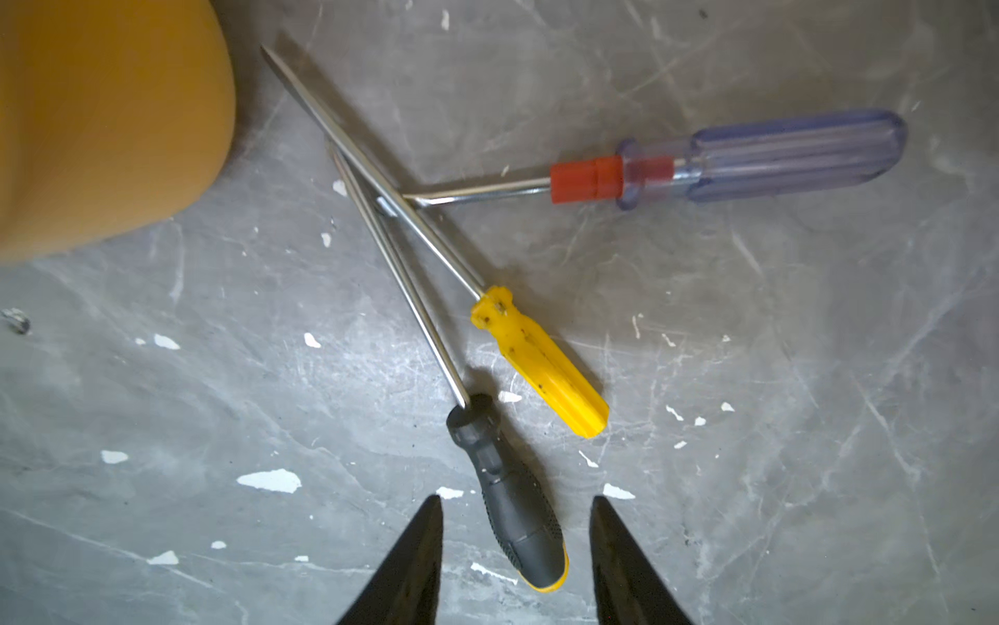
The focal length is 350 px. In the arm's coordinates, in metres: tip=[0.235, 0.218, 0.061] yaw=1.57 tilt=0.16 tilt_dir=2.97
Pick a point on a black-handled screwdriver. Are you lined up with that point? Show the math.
Black-handled screwdriver: at (507, 486)
Where the gripper would land: (501, 412)
Gap right in the picture: about 0.003 m
Gap up in the picture: about -0.024 m
Picture right, in the arm's axes = (cos(yaw), sin(yaw)) = (cos(1.57), sin(1.57)) = (0.001, 1.000)
Picture up, in the arm's axes = (-sin(yaw), cos(yaw)) = (-1.000, 0.001)
Move = gap right * picture right + gap up * picture up = 0.003 * (0.001, 1.000) + (-0.024) * (-1.000, 0.001) = (0.024, 0.003) m
Target = tip + move = (0.235, 0.218) + (0.024, 0.003) = (0.259, 0.221) m
Length of the move = sqrt(0.024^2 + 0.003^2) = 0.024 m
Lined up (within 0.02 m)? 0.024 >= 0.02, so no
